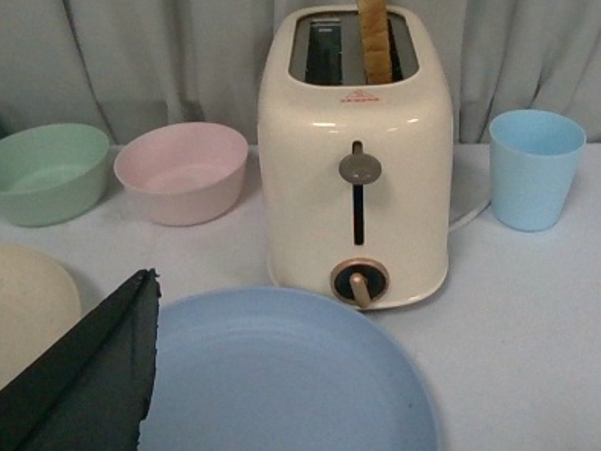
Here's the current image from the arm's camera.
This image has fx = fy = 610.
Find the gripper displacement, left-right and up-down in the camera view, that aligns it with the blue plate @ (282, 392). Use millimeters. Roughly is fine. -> Left: 40 mm, then down: 255 mm
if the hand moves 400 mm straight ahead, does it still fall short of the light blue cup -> No
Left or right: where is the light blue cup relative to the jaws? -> Right
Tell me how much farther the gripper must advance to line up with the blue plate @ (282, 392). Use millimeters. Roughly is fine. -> About 169 mm
